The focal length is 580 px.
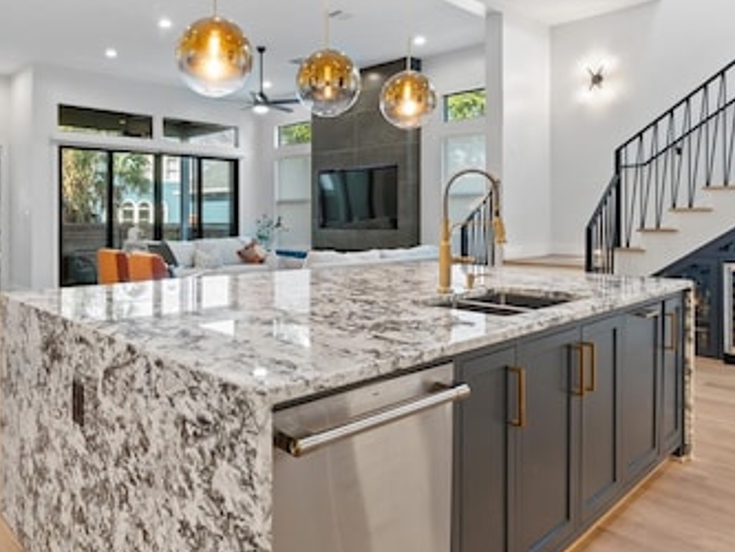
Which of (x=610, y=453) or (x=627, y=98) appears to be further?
(x=627, y=98)

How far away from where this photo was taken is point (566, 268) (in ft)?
20.8

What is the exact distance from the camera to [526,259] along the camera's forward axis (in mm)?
6745

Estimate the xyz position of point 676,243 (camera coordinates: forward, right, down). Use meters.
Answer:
(5.59, 2.70, -0.33)

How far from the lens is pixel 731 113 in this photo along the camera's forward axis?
20.0 feet

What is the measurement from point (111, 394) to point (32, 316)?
0.66 meters

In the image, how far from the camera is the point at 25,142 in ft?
26.2

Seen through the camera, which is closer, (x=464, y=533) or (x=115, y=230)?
(x=464, y=533)

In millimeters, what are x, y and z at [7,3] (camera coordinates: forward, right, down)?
(5412, -3791, -2866)

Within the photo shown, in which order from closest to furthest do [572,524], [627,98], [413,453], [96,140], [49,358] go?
[413,453] → [49,358] → [572,524] → [627,98] → [96,140]

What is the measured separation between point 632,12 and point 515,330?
5988 mm

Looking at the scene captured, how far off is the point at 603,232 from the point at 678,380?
10.1ft

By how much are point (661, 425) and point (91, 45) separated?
740 centimetres

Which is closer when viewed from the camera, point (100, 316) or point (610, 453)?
point (100, 316)

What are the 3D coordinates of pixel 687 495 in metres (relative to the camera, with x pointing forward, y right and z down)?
(2.97, 1.41, 0.96)

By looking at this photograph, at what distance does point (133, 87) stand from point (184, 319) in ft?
27.8

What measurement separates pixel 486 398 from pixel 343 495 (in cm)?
60

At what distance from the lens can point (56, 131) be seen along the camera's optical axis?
803 cm

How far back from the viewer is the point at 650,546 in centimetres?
253

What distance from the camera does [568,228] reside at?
23.4 feet

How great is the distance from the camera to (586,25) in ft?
22.2

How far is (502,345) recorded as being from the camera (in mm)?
1837

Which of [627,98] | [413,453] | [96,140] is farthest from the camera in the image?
[96,140]
